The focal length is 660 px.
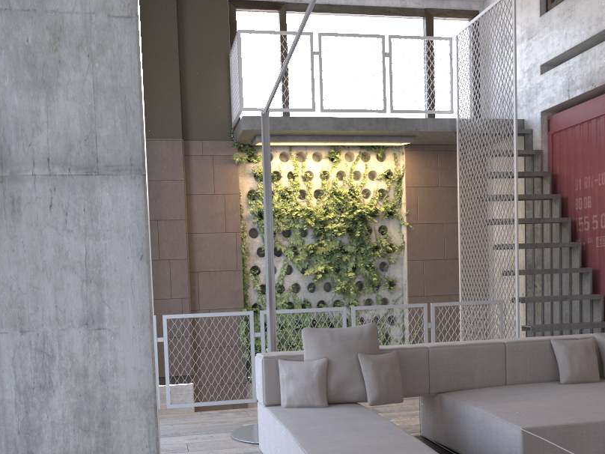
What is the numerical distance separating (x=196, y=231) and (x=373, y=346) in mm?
4531

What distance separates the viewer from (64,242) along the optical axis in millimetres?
1519

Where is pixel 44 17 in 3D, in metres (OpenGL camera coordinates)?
(-0.59, 0.47, -1.55)

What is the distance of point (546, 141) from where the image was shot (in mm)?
8449

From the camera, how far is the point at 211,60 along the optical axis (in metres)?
8.85

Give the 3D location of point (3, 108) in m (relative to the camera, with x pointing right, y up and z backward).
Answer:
(-0.68, 0.27, -1.52)

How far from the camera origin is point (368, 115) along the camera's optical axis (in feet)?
30.9

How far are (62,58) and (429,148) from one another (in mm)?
8171

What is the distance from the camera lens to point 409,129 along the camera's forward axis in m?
8.44

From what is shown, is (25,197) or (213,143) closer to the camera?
(25,197)

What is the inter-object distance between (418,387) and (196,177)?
15.9ft

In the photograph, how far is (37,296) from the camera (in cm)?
150

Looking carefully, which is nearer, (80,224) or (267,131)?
(80,224)

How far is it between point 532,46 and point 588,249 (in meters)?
2.72

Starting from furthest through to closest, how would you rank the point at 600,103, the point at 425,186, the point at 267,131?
the point at 425,186 → the point at 600,103 → the point at 267,131

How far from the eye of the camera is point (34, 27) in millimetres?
1547

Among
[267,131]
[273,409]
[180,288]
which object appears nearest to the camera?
[273,409]

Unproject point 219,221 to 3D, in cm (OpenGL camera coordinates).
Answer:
(-110, 7, -869)

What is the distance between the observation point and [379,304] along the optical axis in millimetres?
9147

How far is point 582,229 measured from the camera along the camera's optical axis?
7777mm

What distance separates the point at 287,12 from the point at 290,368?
6163 millimetres

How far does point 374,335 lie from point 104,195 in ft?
10.8
